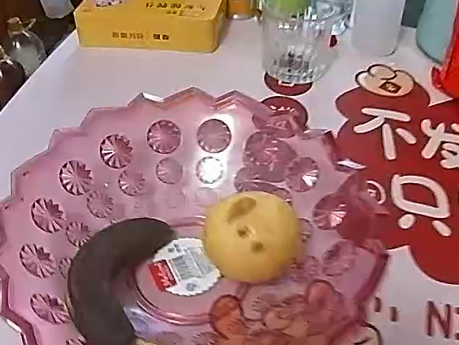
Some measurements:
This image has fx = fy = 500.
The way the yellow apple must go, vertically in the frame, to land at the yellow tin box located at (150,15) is up.
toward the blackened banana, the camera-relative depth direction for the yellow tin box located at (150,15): closer
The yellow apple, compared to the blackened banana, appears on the right side in the image.
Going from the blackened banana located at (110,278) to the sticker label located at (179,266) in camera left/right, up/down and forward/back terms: 4.8 centimeters right, 0.5 centimeters up and 5.0 centimeters forward.
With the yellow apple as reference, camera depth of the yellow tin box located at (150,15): farther.
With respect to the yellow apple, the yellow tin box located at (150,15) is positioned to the left in the frame.
